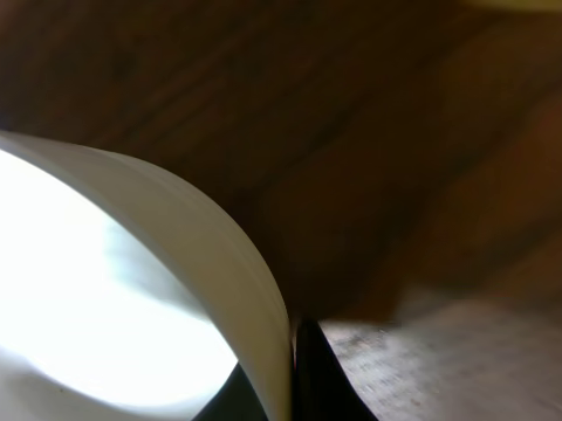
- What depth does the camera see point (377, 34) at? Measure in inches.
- About 3 inches
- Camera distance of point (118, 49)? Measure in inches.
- About 4 inches
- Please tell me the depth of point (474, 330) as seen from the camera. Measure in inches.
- About 4 inches
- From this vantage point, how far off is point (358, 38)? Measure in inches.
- About 3 inches
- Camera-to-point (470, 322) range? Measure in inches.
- About 4 inches
